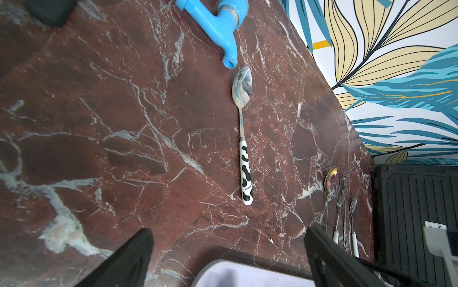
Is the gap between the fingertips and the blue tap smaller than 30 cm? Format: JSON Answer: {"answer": true}
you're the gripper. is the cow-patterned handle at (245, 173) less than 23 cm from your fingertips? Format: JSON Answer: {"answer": true}
